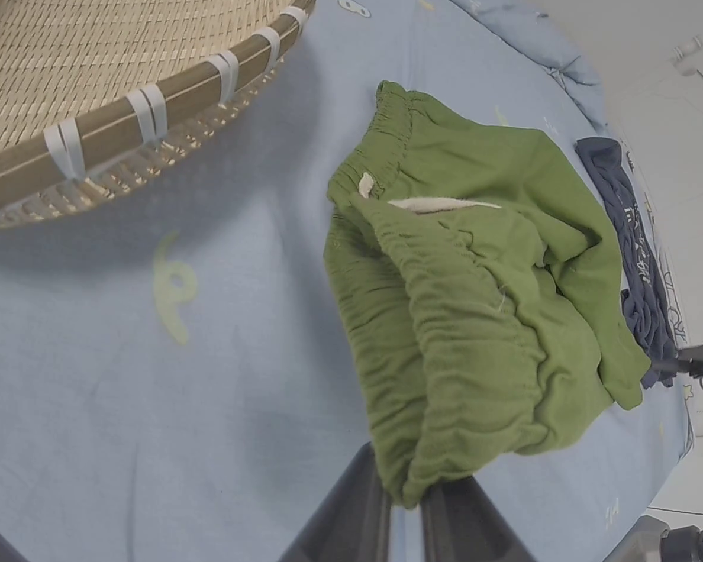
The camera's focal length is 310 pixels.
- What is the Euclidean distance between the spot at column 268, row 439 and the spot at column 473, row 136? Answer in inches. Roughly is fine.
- Straight line: 10 inches.
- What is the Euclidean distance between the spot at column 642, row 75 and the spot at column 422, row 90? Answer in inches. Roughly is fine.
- Straight line: 53 inches.
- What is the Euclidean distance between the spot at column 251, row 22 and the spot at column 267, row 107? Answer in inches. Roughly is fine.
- Straight line: 2 inches.
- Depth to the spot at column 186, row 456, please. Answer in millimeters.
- The depth is 118 millimeters.
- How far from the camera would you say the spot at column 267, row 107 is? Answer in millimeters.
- 188 millimeters or so.
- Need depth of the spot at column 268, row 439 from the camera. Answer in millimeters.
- Depth: 137 millimeters.
